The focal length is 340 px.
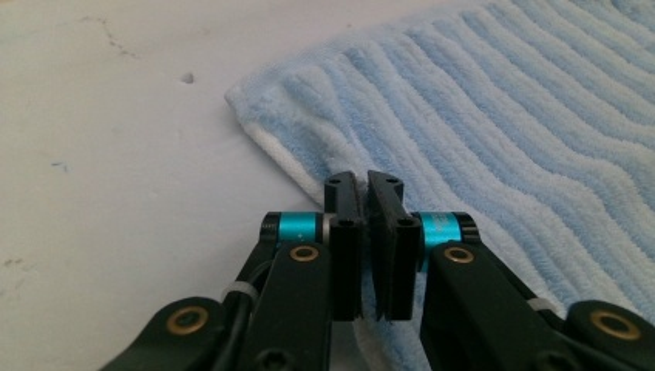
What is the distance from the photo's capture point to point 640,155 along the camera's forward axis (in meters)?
0.140

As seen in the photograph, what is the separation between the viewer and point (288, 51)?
0.160m

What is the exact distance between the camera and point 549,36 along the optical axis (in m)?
0.182

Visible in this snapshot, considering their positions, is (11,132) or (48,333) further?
(11,132)

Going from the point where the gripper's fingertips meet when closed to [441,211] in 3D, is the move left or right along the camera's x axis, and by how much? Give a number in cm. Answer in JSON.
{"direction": "right", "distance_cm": 2.7}

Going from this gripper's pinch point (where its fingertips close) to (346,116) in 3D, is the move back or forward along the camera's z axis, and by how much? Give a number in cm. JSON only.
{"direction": "forward", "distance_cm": 2.6}

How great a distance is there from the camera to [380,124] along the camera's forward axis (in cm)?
13.9

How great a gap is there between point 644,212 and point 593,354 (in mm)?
110

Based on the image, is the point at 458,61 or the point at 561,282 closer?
the point at 561,282

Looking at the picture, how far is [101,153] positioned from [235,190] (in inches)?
2.08

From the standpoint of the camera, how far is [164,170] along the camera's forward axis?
0.120m

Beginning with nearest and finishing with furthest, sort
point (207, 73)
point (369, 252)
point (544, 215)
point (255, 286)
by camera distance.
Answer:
1. point (255, 286)
2. point (369, 252)
3. point (544, 215)
4. point (207, 73)

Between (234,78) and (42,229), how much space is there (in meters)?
0.089

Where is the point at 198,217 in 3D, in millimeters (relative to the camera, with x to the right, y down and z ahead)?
(-43, 11, 112)

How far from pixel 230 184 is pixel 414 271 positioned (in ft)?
0.233

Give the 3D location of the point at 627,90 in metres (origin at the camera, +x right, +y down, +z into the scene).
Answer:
(0.146, -0.046, 0.162)

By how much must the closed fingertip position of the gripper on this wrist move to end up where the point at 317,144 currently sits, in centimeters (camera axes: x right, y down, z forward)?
(-1.4, -2.3, 1.7)

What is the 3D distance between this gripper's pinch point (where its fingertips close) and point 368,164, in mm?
19

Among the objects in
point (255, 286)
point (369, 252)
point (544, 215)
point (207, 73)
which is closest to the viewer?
point (255, 286)

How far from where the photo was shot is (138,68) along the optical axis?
14.7cm

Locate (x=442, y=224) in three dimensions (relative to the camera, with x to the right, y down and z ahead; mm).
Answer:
(28, 9, 81)

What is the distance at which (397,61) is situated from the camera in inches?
6.36

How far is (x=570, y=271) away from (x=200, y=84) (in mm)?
157

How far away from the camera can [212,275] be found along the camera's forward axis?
0.334ft

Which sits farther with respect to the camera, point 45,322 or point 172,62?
point 172,62

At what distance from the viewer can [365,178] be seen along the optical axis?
106 mm

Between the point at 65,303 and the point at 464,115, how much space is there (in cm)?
15.7
